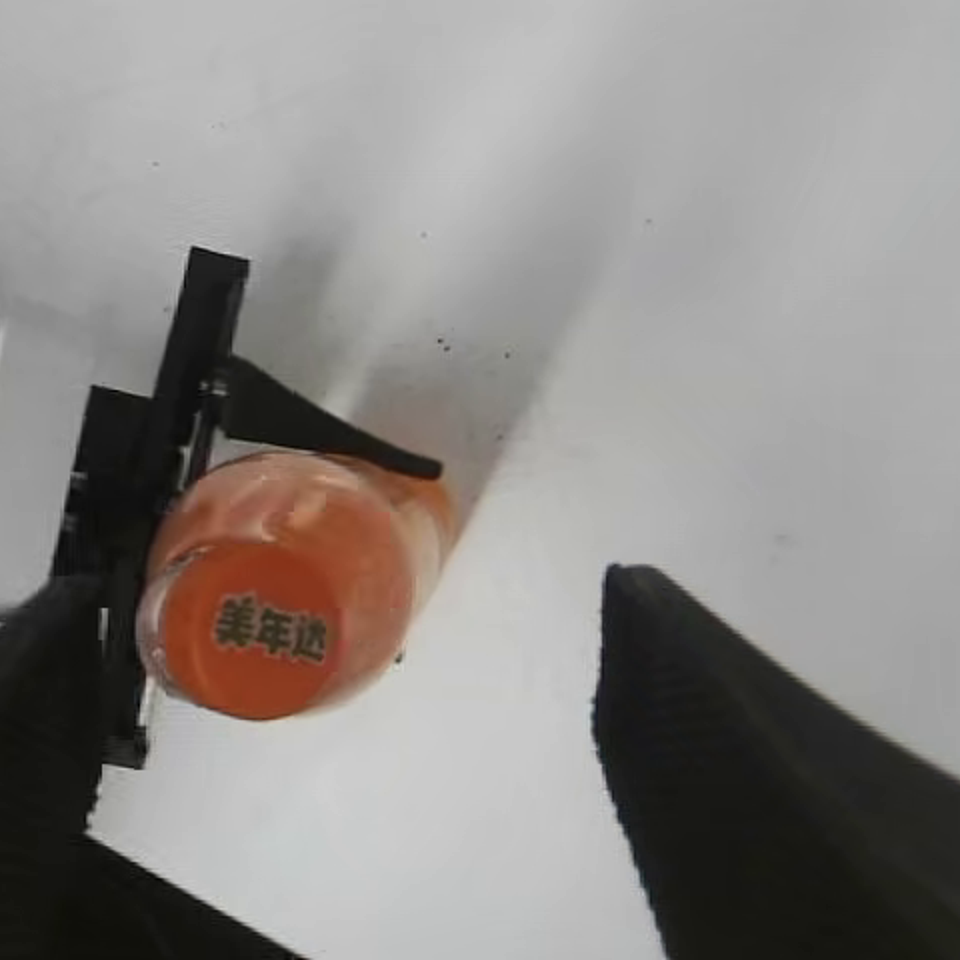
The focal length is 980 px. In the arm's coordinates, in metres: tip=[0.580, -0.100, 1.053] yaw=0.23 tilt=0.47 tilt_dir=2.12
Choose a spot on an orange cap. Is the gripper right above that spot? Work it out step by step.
Orange cap: at (249, 619)
Where the gripper would land: (404, 576)
Error right in the image: about -0.022 m
Error up in the image: about -0.003 m
Image right, in the arm's axes = (cos(yaw), sin(yaw)) = (cos(0.23), sin(0.23)) = (0.974, 0.228)
Image up, in the arm's axes = (-sin(yaw), cos(yaw)) = (-0.228, 0.974)
Move = error right * image right + error up * image up = -0.022 * (0.974, 0.228) + (-0.003) * (-0.228, 0.974) = (-0.021, -0.008) m
Goal = tip + move = (0.580, -0.100) + (-0.021, -0.008) = (0.559, -0.108) m
Distance to move = sqrt((-0.021)^2 + (-0.008)^2) = 0.022 m
Lined up (within 0.02 m)? 0.022 >= 0.02, so no
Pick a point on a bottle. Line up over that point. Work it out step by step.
Bottle: at (299, 561)
Where the gripper would land: (404, 576)
Error right in the image: about -0.015 m
Error up in the image: about 0.006 m
Image right, in the arm's axes = (cos(yaw), sin(yaw)) = (cos(0.23), sin(0.23)) = (0.974, 0.228)
Image up, in the arm's axes = (-sin(yaw), cos(yaw)) = (-0.228, 0.974)
Move = error right * image right + error up * image up = -0.015 * (0.974, 0.228) + 0.006 * (-0.228, 0.974) = (-0.016, 0.002) m
Goal = tip + move = (0.580, -0.100) + (-0.016, 0.002) = (0.564, -0.098) m
Distance to move = sqrt((-0.016)^2 + 0.002^2) = 0.016 m
Lined up before moving (within 0.02 m)? 0.016 < 0.02, so yes
